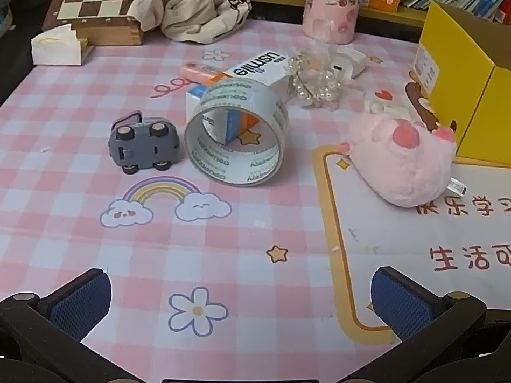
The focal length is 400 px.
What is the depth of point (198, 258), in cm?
29.1
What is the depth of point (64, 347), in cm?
7.0
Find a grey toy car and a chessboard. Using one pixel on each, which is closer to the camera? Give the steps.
Grey toy car: at (140, 141), depth ≈ 33.4 cm
Chessboard: at (86, 0), depth ≈ 51.5 cm
Depths: 33.4 < 51.5
Closer: grey toy car
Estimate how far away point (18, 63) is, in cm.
46.6
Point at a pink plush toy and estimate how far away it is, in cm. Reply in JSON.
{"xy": [404, 160], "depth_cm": 29.7}
